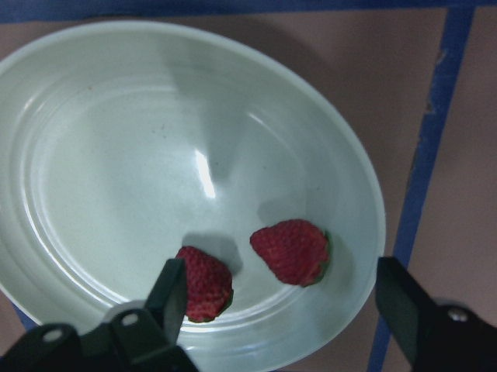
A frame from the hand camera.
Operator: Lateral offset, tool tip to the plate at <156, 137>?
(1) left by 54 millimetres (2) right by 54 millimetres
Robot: (1)
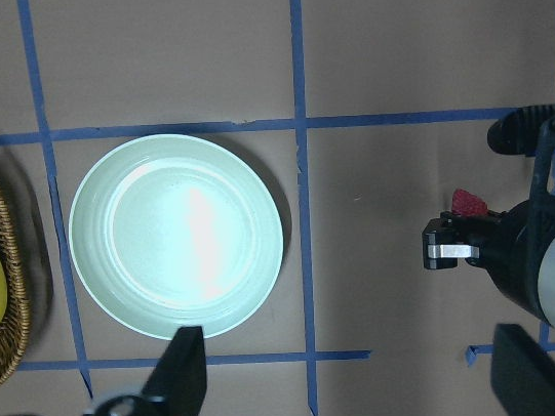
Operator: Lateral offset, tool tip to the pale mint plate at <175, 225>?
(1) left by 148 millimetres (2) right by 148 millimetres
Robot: (1)
